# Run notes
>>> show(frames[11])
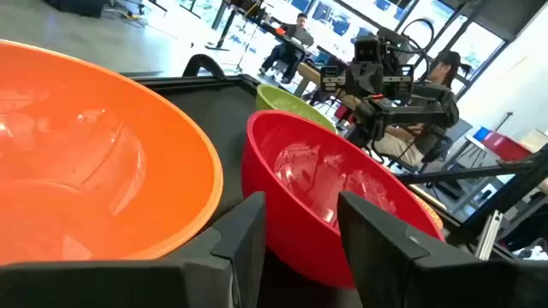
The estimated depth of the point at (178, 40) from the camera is 4.478 meters.
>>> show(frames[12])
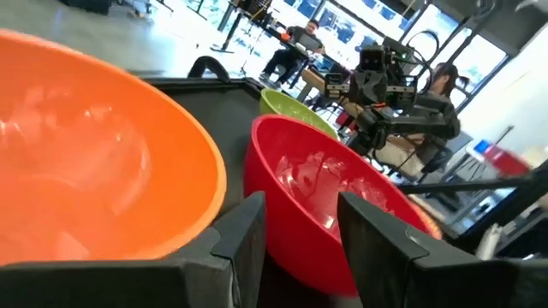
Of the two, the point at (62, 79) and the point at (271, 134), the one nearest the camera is the point at (62, 79).
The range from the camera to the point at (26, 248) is 0.193 meters.
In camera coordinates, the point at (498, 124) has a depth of 4.030 meters.
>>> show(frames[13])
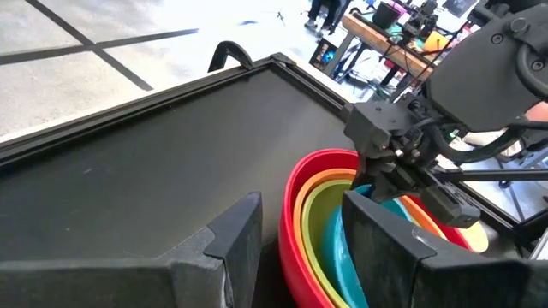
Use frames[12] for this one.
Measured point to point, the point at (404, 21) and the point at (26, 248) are 4.660 meters apart.
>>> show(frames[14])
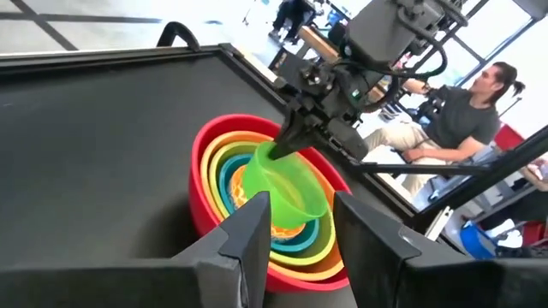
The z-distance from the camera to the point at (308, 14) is 4.309 meters.
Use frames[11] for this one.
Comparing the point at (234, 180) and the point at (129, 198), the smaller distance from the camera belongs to the point at (129, 198).
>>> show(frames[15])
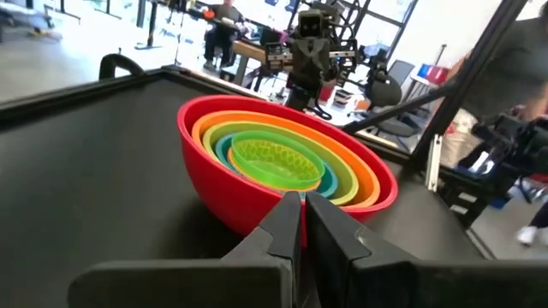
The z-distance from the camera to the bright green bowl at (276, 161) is 0.395 meters.
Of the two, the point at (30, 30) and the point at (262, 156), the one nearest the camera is the point at (262, 156).
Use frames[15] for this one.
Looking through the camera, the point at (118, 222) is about 0.288 meters away.
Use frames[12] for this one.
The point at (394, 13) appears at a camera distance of 3.934 meters.
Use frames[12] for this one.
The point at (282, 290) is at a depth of 0.294 meters.
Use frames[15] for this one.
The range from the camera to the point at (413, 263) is 0.036 meters.
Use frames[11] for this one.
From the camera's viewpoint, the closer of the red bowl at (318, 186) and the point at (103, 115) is the point at (103, 115).
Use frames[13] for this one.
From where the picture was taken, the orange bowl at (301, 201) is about 0.309 meters away.
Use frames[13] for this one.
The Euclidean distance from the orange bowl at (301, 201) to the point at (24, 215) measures 0.278 meters.
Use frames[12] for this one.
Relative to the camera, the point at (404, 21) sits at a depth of 3.903 meters.
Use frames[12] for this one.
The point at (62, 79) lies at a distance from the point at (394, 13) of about 4.591 meters.
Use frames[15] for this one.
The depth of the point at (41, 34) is 3.742 meters.
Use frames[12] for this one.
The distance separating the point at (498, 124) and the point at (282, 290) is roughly 4.998 meters.
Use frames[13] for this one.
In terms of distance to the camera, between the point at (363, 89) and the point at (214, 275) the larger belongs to the point at (363, 89).
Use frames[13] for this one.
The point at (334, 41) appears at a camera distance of 3.106 meters.
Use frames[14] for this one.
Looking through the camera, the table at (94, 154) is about 0.362 meters away.
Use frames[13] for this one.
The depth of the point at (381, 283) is 0.074 meters.
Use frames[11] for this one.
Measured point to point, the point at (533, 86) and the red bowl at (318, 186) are 4.988 meters apart.
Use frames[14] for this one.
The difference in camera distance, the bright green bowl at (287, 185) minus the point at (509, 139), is -2.800 meters.
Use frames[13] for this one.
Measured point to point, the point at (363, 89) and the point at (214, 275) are 3.375 meters apart.
